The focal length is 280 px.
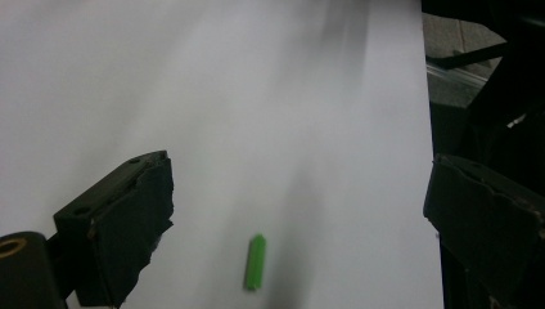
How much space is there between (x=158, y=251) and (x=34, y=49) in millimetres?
150

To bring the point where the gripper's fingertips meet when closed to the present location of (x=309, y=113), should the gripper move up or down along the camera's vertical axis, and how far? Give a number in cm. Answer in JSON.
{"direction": "up", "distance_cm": 3.6}

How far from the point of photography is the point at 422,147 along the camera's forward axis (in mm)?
200

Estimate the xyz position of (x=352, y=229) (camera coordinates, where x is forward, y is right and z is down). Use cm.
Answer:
(16.1, 4.6, 4.3)

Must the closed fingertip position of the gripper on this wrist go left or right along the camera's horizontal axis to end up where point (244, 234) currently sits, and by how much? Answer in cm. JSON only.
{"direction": "left", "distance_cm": 2.4}

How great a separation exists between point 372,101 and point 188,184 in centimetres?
14.6

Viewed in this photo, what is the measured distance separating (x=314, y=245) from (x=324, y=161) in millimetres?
53

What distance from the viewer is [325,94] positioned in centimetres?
20.4

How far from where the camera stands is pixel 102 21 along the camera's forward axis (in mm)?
193

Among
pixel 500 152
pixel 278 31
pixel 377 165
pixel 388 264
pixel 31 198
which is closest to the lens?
pixel 31 198

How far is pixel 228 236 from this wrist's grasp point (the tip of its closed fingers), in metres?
0.057

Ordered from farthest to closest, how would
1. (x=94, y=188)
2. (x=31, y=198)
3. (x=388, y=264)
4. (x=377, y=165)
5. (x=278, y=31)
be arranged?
(x=278, y=31), (x=377, y=165), (x=388, y=264), (x=31, y=198), (x=94, y=188)

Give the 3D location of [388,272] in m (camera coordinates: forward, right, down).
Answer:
(0.154, 0.065, 0.065)

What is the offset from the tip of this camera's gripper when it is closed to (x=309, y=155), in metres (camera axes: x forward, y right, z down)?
(0.064, 0.014, -0.007)

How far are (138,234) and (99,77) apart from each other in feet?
0.458

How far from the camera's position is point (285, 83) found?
0.662ft

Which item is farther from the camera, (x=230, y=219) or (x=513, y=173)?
(x=513, y=173)

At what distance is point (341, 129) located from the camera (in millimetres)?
193

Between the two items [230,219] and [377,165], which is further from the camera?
[377,165]

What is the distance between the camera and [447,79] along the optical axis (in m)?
1.264

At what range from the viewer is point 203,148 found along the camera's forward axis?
16.5 centimetres

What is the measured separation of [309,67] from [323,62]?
0.014 metres

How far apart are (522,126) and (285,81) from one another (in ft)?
0.778

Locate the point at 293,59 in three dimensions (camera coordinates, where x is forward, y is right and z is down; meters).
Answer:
(0.214, 0.016, -0.073)

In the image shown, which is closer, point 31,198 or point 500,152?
point 31,198

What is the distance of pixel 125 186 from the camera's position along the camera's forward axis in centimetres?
7.2

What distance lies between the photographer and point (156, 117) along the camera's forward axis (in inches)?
6.60
